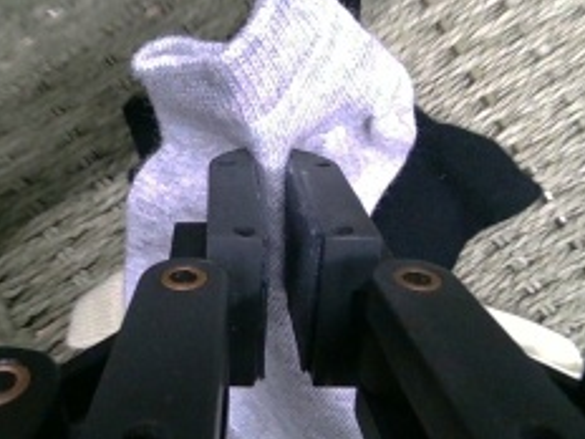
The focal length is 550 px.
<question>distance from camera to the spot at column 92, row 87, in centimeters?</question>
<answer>Approximately 18.5 centimeters</answer>
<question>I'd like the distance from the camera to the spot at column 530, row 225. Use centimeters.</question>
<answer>Approximately 21.1 centimeters</answer>
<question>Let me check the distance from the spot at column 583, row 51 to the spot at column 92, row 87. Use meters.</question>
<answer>Approximately 0.180 meters</answer>
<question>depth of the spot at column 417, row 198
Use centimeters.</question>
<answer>Approximately 18.8 centimeters</answer>
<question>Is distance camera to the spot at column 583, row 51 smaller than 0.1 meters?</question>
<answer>No</answer>
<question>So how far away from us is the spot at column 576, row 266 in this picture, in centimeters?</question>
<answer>Approximately 21.4 centimeters</answer>
